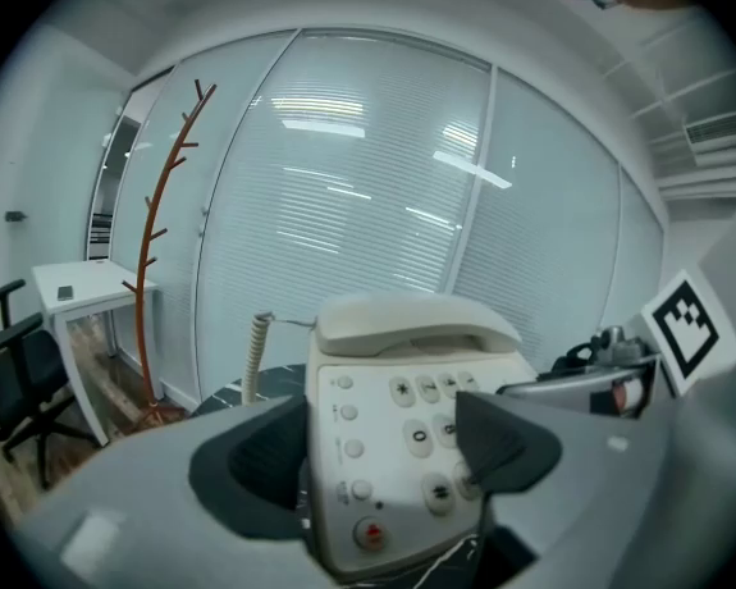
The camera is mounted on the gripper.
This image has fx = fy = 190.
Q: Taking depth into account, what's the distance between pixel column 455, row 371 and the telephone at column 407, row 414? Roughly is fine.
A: 4 cm.
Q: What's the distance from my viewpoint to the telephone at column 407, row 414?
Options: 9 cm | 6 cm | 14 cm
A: 9 cm
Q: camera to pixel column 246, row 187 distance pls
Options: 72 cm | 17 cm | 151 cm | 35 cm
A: 72 cm
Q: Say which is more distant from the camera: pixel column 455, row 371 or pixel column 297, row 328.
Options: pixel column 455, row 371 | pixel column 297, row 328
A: pixel column 297, row 328
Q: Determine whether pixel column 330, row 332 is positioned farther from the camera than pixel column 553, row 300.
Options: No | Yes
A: No
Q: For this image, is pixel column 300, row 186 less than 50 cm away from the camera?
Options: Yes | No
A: No
